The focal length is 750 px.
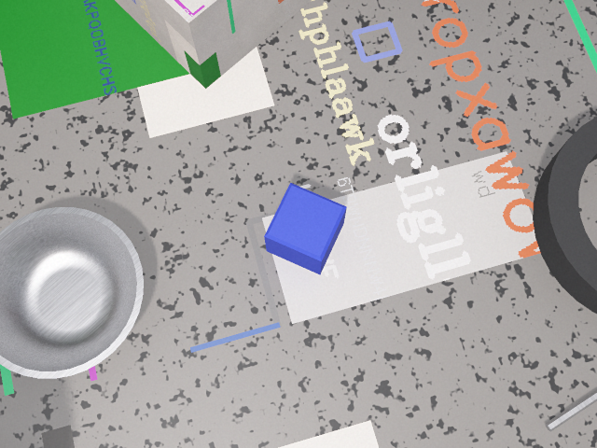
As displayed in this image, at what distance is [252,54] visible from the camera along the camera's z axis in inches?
15.62

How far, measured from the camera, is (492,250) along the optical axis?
0.364 m

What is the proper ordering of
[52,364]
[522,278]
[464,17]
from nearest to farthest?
[52,364]
[522,278]
[464,17]

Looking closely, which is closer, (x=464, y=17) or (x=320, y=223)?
(x=320, y=223)

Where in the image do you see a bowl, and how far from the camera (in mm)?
(65,291), 355 mm

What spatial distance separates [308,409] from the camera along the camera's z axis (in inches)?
13.46

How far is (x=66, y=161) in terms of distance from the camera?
37.9 cm

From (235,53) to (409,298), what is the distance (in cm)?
15.2

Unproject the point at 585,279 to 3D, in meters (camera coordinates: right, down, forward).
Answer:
(0.128, 0.025, 0.335)

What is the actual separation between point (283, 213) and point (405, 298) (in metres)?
0.072

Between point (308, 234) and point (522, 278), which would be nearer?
point (308, 234)

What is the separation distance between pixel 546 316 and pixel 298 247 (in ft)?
0.403

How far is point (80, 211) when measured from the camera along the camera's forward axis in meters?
0.344

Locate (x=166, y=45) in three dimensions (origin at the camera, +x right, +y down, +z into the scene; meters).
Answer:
(-0.068, -0.093, 0.388)

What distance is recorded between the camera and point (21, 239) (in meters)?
0.348

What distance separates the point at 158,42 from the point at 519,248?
214mm

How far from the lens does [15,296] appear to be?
351 millimetres

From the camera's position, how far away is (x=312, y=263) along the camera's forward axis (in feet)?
1.131
